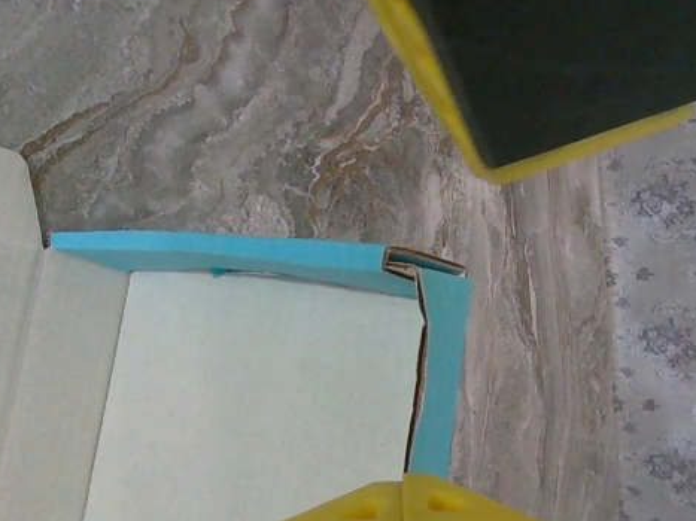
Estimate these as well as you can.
Tell me if the spot at [218, 185] is nearer to the camera than 100 mm. Return a boolean.

False

The spot at [48, 368] — depth? No need to be exact.

Around 184 mm

which one closer to camera, the spot at [342, 506] or the spot at [564, 237]?

The spot at [342, 506]

